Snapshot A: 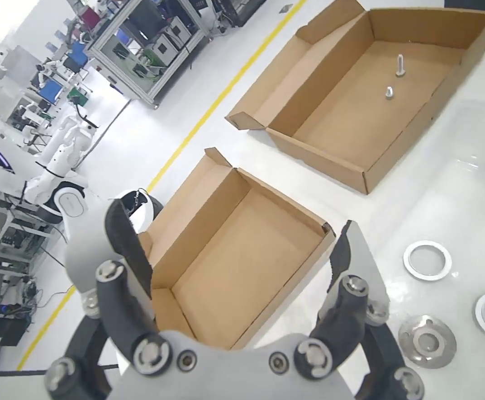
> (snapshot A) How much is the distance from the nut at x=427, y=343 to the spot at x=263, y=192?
0.30 m
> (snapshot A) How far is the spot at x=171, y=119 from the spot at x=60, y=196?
1.58 m
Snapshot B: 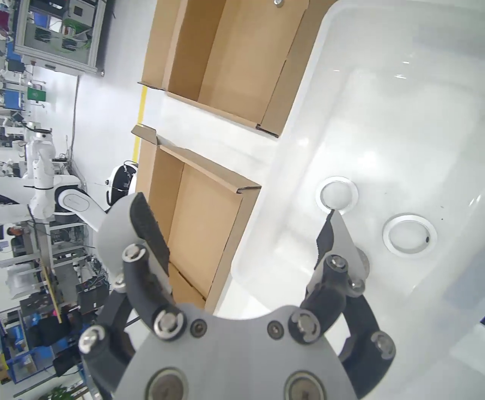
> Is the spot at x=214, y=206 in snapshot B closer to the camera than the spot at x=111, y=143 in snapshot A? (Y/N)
Y
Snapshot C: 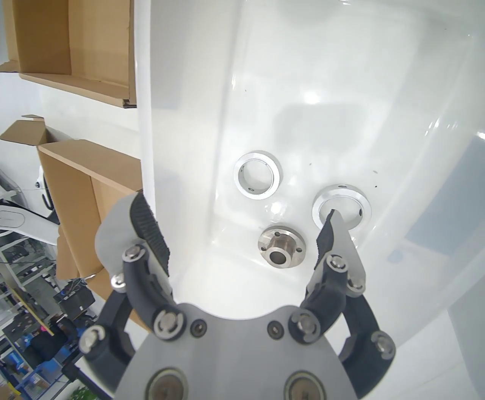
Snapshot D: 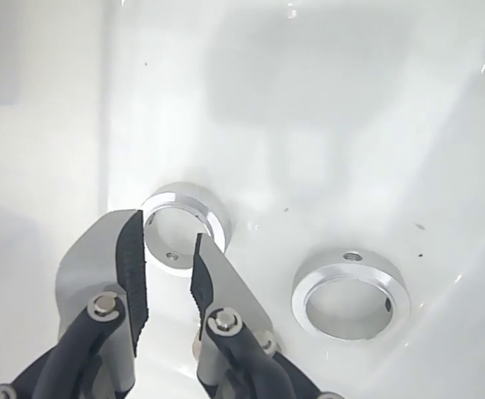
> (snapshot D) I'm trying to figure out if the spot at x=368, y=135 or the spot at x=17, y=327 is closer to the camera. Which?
the spot at x=368, y=135
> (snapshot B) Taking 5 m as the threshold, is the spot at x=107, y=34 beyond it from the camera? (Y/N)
N
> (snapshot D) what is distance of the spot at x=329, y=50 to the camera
0.13 m
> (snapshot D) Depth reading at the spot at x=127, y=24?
0.14 m
